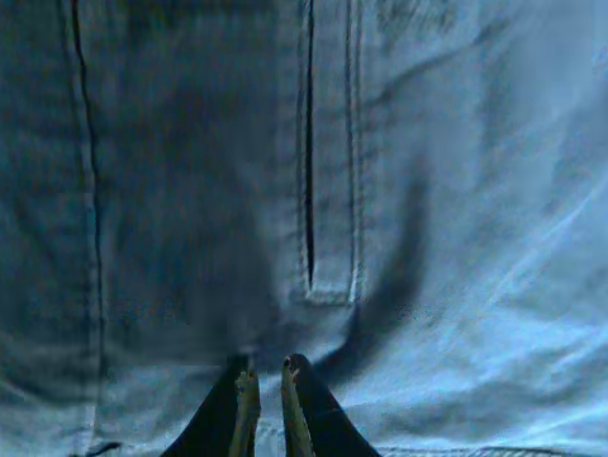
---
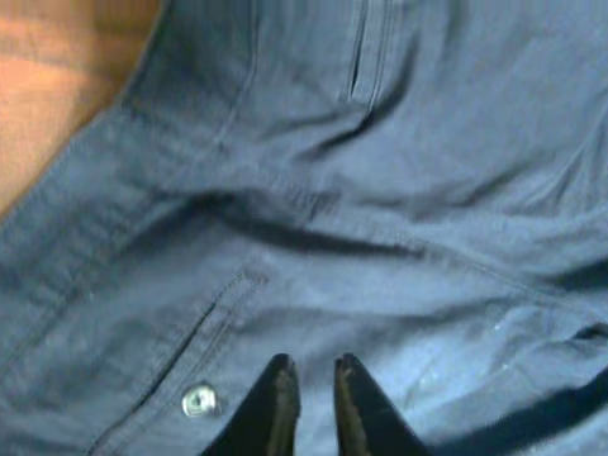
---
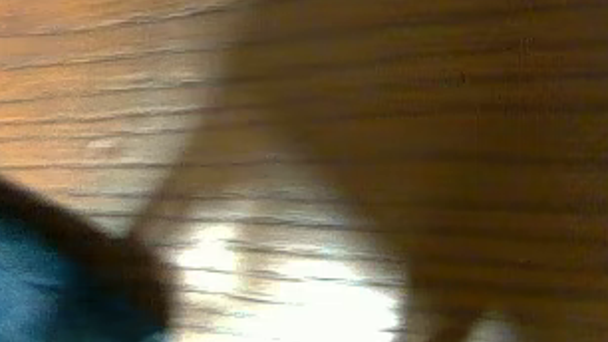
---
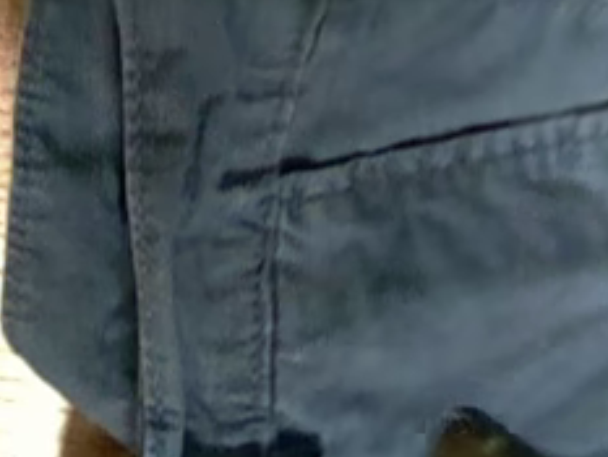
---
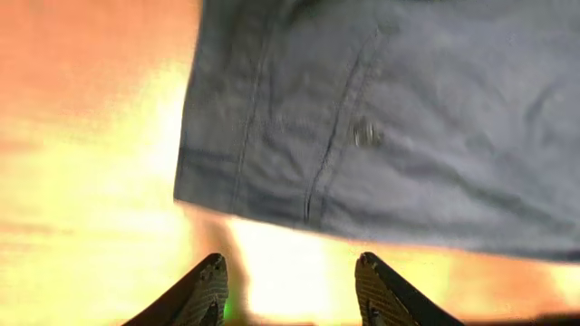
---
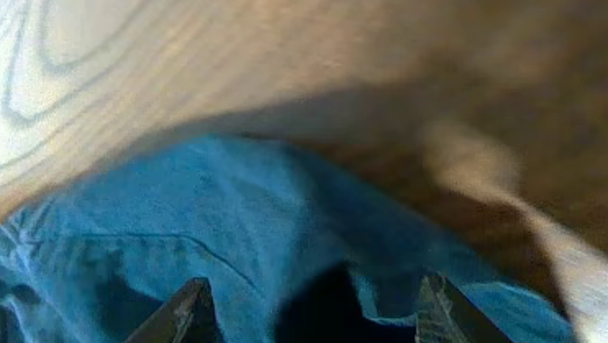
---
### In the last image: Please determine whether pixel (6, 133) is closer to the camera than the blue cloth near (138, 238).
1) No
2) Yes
1) No

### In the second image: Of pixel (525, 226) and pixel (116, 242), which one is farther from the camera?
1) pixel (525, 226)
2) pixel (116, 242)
1) pixel (525, 226)

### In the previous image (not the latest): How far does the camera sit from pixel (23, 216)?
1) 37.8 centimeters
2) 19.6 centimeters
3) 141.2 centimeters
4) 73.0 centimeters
2) 19.6 centimeters

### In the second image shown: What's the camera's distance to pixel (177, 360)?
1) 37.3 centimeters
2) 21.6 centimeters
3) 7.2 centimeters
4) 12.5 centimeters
2) 21.6 centimeters

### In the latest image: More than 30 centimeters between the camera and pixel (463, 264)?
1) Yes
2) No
2) No

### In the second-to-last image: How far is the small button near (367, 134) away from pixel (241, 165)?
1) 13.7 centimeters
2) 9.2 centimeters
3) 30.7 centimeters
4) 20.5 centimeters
2) 9.2 centimeters

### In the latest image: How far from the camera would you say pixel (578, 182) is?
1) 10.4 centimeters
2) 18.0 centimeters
1) 10.4 centimeters

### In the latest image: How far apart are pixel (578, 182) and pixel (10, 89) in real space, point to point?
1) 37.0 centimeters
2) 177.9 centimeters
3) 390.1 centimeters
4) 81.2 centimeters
1) 37.0 centimeters

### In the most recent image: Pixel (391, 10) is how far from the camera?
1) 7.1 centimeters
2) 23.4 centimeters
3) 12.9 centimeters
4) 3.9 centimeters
3) 12.9 centimeters

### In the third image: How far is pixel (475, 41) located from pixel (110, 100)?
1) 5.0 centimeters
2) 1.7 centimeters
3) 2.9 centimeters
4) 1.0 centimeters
1) 5.0 centimeters

